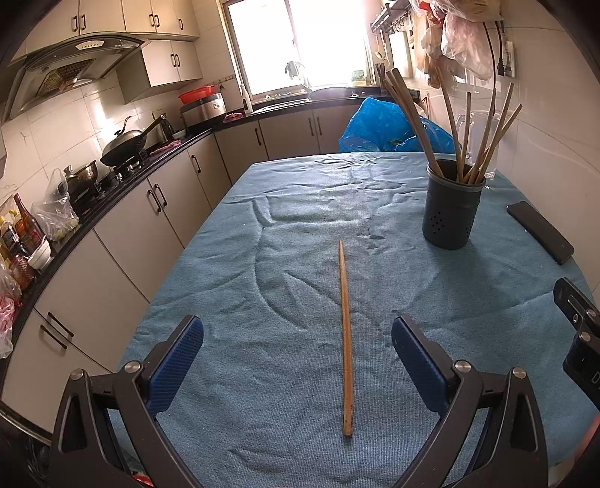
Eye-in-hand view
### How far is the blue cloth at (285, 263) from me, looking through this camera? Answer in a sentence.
That's 30.4 cm.

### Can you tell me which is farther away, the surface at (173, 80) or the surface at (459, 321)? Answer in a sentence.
The surface at (173, 80) lies farther out.

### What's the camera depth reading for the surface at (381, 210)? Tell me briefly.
Looks like 35.5 cm.

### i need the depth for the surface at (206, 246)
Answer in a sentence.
The depth is 36.5 cm.

